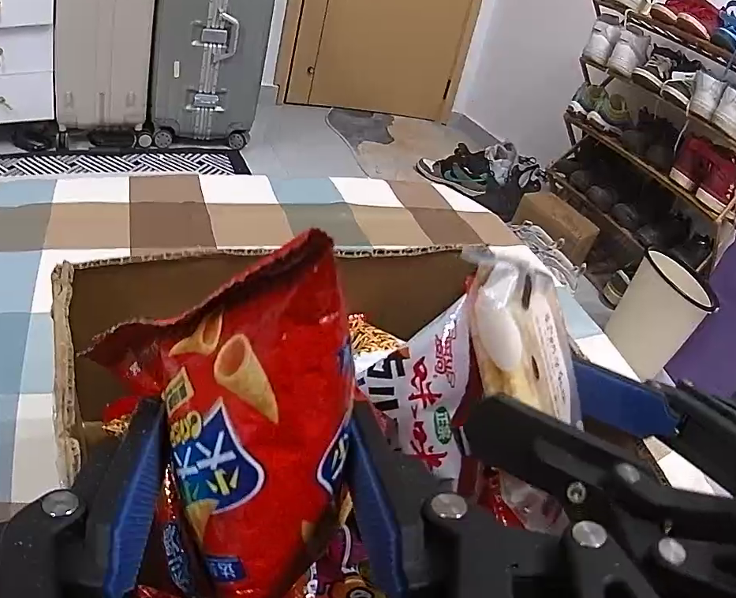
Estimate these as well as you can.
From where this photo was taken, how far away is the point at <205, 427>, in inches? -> 3.7 in
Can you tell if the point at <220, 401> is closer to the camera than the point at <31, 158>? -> Yep
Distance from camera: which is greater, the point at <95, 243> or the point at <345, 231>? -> The point at <345, 231>
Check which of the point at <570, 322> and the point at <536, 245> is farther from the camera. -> The point at <536, 245>
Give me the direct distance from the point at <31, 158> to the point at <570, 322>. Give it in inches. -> 57.4 in
